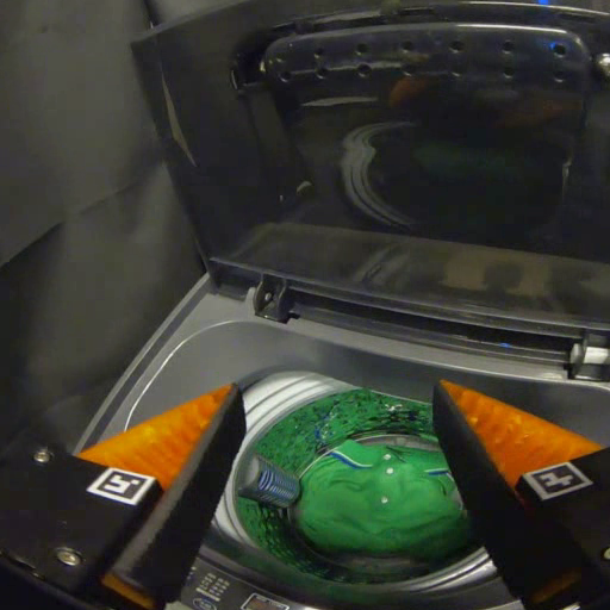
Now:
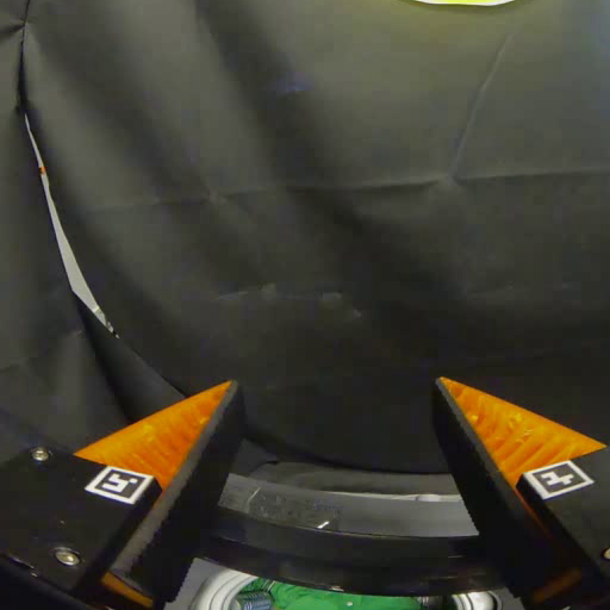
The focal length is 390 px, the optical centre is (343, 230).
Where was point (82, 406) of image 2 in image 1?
[163, 241]
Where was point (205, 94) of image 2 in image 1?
out of view
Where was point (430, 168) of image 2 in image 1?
hidden
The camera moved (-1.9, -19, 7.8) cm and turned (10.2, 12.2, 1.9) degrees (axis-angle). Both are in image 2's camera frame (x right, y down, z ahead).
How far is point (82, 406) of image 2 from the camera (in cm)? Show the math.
In image 1: (163, 241)
Lens distortion: too large to triangulate
Depth by eye ≈ 50.0 cm
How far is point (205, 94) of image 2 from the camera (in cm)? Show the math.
In image 1: out of view, so can't triangulate
Depth by eye ≈ 46.0 cm
